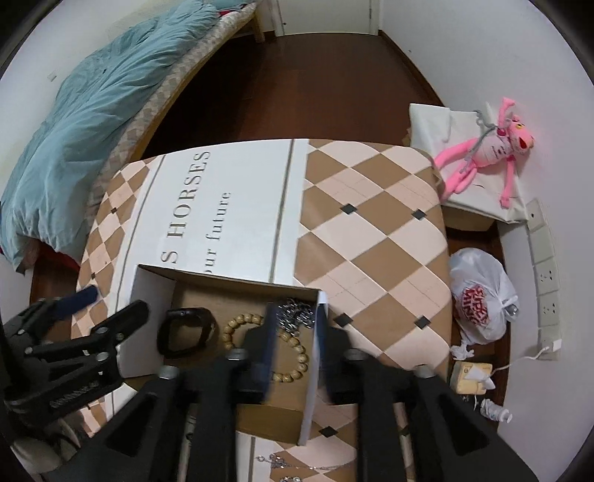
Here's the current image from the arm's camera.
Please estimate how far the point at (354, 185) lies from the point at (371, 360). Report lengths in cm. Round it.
About 22 cm.
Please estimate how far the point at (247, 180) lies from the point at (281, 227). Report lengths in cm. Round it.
About 8 cm.
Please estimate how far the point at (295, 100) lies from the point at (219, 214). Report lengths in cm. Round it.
About 100 cm.
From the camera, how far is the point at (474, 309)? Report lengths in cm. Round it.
About 42 cm.
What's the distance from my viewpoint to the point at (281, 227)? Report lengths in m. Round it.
About 0.25 m.
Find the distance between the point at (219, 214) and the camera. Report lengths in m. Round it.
About 0.27 m.
